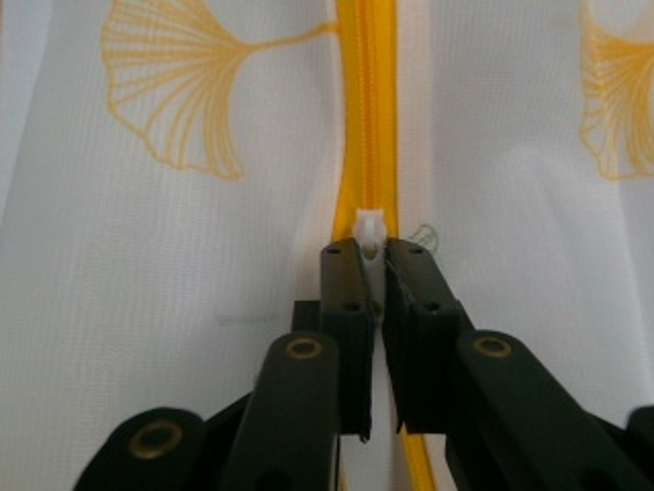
Prompt: In the actual world, the orange zipper at (366, 113) is how far from the surface at (311, 215)? If something is missing from the image, reply "not visible".
Response: The Euclidean distance from the orange zipper at (366, 113) to the surface at (311, 215) measures 1.1 in.

